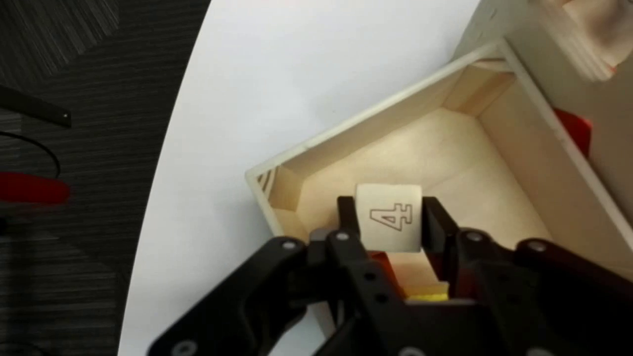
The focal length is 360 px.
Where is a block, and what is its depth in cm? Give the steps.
Position in the image: (388, 217)
Endpoints: (386, 251), (388, 184)
Size in pixels = √((388 - 386)² + (251 - 184)²) = 67 px
Physical size ≈ 3.0 cm
Depth = focal length · physical size / size in pixels = 360 · 3.0 / 67 = 16.1 cm
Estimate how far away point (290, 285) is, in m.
0.115
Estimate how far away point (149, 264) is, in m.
0.234
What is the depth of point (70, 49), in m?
1.117
